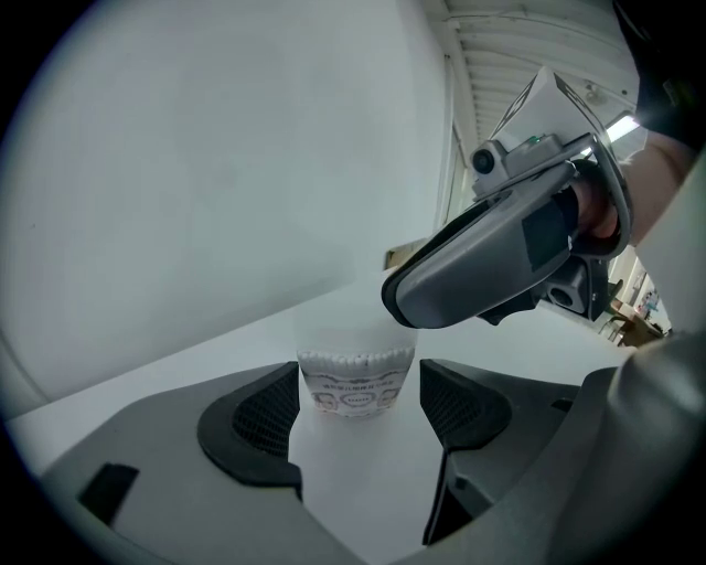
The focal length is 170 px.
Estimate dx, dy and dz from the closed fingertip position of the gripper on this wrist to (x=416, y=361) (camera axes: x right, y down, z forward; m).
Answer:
(0.062, 0.038, 0.066)

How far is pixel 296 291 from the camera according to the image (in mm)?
389

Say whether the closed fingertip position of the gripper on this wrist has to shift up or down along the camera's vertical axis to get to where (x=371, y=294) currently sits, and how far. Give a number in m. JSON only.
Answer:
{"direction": "up", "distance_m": 0.031}

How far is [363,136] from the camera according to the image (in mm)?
381

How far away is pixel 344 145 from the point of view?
1.140 ft

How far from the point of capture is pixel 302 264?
37.9 cm

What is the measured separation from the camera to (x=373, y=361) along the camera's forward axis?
8.3 centimetres

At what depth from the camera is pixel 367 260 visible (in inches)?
24.24

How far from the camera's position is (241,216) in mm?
236

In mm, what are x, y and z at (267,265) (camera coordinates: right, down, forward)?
(-175, -34, 307)

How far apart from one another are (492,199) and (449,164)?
1.527m

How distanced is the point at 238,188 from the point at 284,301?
251 millimetres

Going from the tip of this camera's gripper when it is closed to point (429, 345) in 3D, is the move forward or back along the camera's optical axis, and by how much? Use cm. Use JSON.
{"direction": "forward", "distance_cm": 8.6}

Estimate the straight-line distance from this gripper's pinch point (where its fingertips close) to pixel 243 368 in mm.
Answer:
141

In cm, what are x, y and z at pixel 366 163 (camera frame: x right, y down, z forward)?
(3.3, -35.3, 43.4)

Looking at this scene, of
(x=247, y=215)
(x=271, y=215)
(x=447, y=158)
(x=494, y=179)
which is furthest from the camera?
(x=447, y=158)

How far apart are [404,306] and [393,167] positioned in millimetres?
675

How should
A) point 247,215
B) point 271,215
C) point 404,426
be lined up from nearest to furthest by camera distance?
1. point 404,426
2. point 247,215
3. point 271,215

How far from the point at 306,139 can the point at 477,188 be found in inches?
13.19

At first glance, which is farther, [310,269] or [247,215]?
[310,269]

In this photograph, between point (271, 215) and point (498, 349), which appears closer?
point (498, 349)

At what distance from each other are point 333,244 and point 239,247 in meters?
0.242

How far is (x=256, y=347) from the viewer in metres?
0.176

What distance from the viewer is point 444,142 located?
3.286 feet

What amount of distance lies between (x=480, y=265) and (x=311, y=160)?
0.381m

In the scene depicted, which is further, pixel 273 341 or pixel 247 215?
pixel 247 215

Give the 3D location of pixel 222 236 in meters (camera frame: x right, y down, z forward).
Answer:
(-0.216, -0.074, 0.222)
